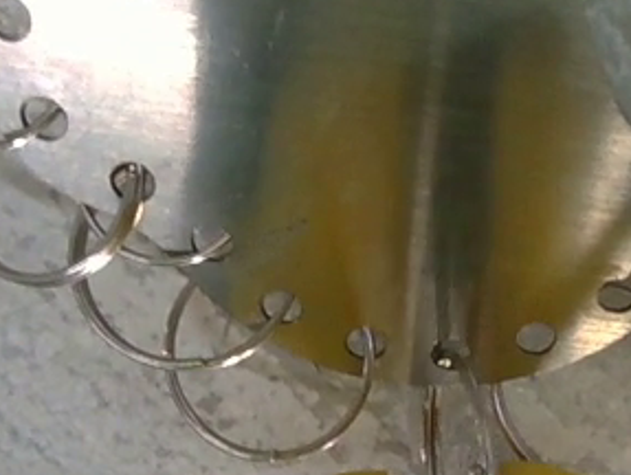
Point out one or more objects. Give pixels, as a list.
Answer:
- keyring (289, 317)

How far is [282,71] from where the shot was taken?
0.277 feet

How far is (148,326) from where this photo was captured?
0.102 metres

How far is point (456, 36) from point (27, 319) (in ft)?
0.195

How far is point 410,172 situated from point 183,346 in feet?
0.114

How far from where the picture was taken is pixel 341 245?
9.1cm

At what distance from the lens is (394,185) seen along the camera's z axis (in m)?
0.087

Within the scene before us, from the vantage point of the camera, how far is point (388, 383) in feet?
0.321

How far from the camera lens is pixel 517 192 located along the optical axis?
0.279 ft

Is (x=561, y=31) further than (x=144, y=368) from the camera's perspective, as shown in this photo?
No

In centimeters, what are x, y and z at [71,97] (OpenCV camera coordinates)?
(-2.4, -1.4, 8.9)

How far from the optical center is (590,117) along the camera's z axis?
8.0cm

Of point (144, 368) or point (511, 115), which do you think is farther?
point (144, 368)

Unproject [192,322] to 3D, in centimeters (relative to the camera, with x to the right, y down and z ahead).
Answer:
(-1.3, 0.9, 10.0)

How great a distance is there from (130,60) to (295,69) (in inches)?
0.64

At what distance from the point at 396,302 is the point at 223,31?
33mm

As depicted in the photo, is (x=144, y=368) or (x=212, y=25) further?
(x=144, y=368)

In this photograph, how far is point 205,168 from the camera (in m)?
0.090
